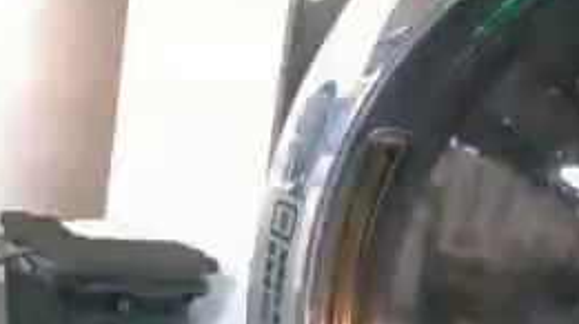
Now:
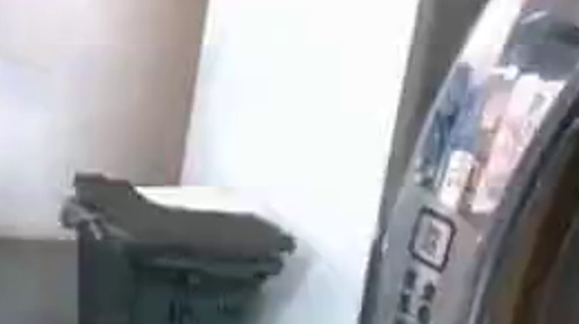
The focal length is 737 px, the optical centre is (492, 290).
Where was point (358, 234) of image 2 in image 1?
hidden
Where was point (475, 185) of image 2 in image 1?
[310, 175]
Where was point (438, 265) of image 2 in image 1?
[287, 238]
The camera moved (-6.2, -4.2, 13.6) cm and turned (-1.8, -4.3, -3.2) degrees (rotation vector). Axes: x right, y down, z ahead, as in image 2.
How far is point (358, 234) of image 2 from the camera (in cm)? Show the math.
In image 1: hidden, so can't triangulate
Depth ≈ 140.4 cm
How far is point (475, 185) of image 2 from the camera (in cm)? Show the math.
In image 1: (310, 175)
Lens distortion: small
With the camera's turn undone = (310, 175) rotated by (1.8, 4.3, 3.2) degrees = (374, 145)
Disparity in x = 374 - 475 = -101 px
Pixels from centre = 374 - 492 = -118 px
Depth = (focal length · move right - pixels from centre · move ahead) / disparity = (737 · (-6.2) - (-118) · 13.6) / (-101) = (-4569.4 - (-1604.8)) / (-101) = -2964.6 / (-101) = 29.4 cm
